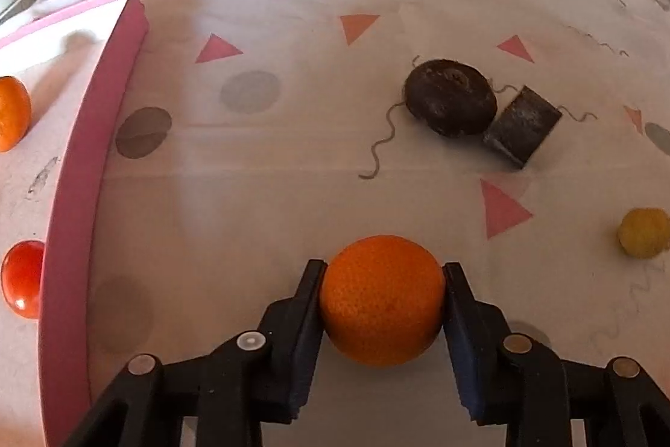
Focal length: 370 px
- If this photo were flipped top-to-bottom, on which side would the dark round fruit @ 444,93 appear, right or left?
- Right
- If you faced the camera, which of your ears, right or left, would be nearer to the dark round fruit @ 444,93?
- Left
